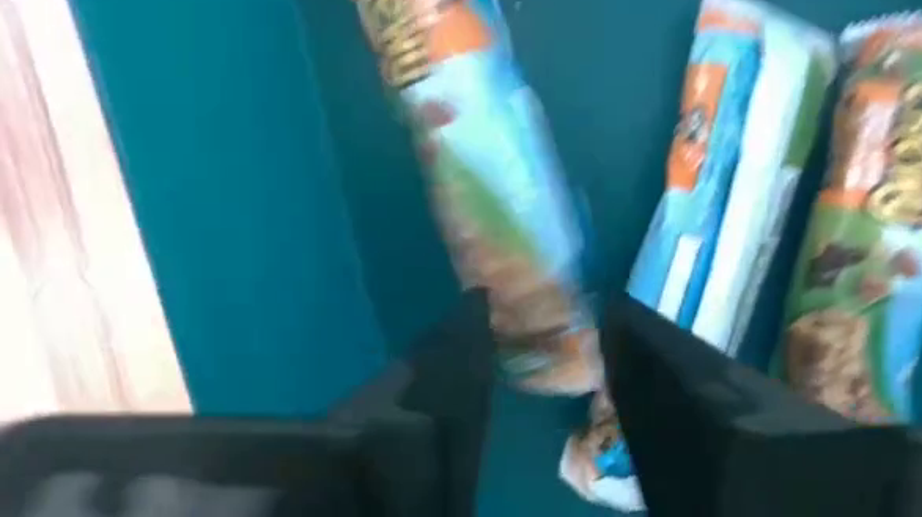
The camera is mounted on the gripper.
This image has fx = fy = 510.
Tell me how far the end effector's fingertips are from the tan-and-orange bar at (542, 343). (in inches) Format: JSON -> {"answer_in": 0.4}
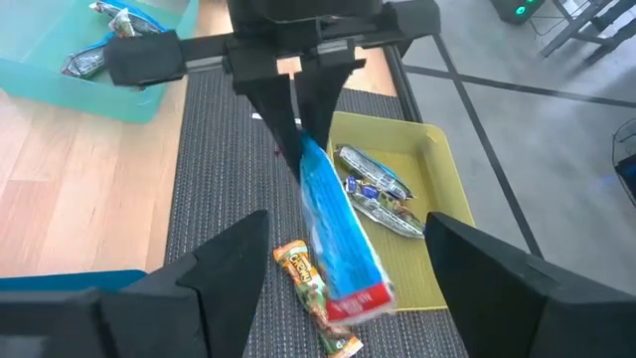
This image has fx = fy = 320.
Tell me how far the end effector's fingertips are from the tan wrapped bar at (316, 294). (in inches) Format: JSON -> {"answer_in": 10.3}
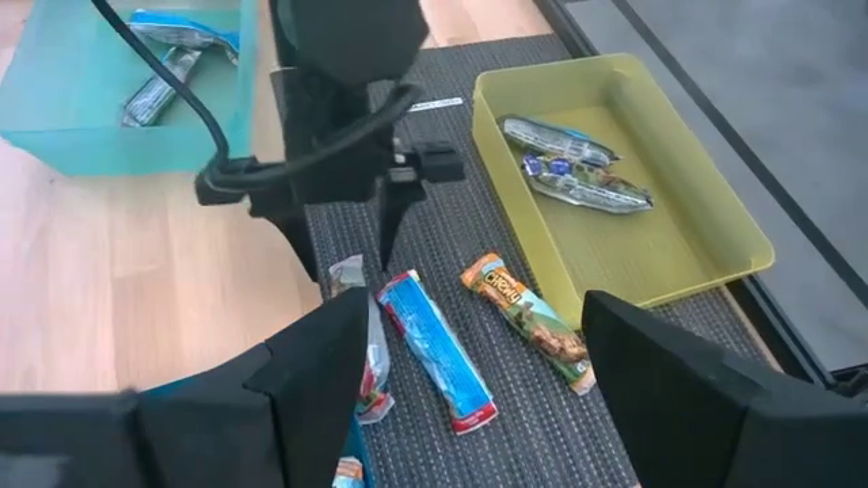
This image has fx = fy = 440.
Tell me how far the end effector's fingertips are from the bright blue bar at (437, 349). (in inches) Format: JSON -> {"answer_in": 9.3}
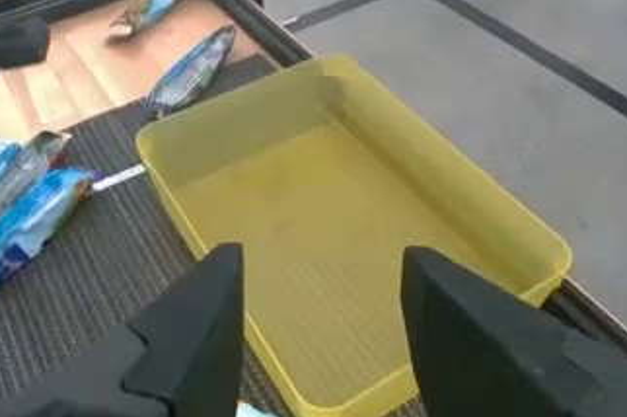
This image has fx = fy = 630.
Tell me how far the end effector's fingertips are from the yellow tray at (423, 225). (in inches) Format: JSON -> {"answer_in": 14.5}
